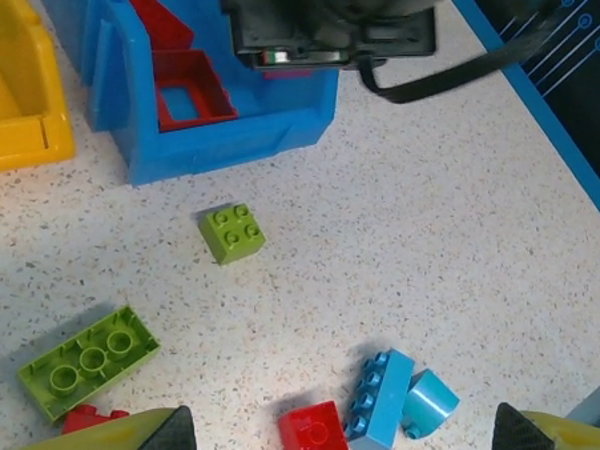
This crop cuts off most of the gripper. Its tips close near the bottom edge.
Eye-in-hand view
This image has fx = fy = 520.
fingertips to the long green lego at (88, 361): 23 cm
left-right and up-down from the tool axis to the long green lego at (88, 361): Left: 14 cm, down: 11 cm
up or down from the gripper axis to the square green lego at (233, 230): Down
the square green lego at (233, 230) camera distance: 35 cm
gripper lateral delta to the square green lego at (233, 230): Left: 8 cm
